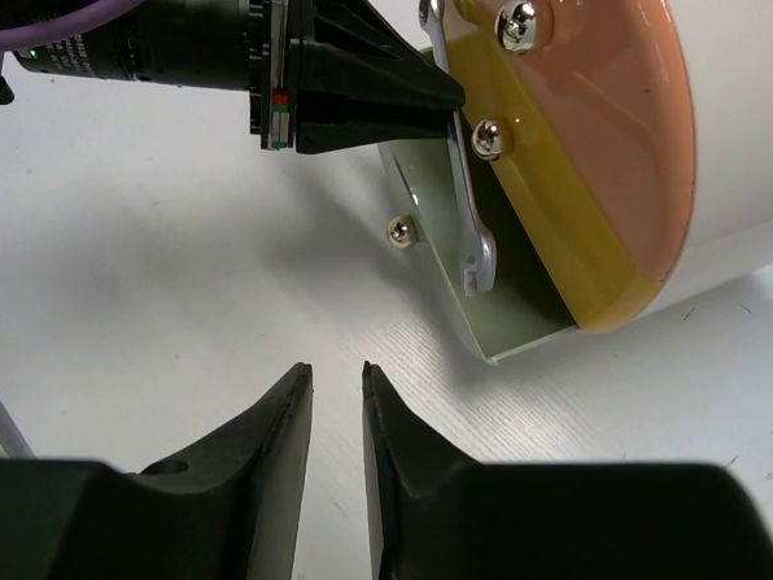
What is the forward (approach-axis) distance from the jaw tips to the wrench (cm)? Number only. 7.8
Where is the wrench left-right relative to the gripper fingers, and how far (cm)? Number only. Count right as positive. 5.6
